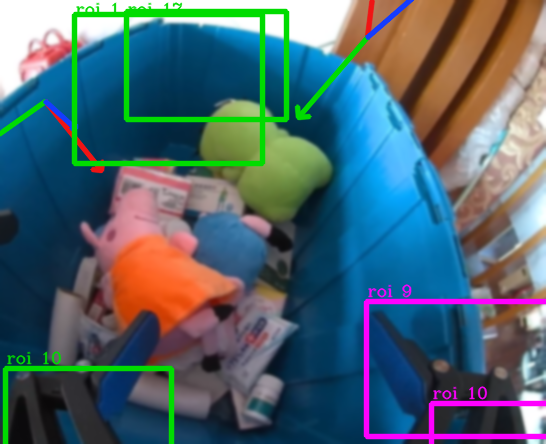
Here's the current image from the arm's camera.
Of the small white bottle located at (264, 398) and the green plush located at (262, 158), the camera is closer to the small white bottle.
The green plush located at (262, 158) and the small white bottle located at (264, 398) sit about 301mm from each other.
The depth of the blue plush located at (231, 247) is 273mm.
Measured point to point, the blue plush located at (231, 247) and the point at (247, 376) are 156mm apart.
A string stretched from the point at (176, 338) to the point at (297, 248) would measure 250mm.
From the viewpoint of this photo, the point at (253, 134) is 335mm away.
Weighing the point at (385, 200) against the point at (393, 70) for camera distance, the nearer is the point at (385, 200).
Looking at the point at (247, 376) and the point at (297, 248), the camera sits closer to the point at (247, 376).
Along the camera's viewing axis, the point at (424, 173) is 163mm out.
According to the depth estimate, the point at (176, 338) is 193mm from the camera.
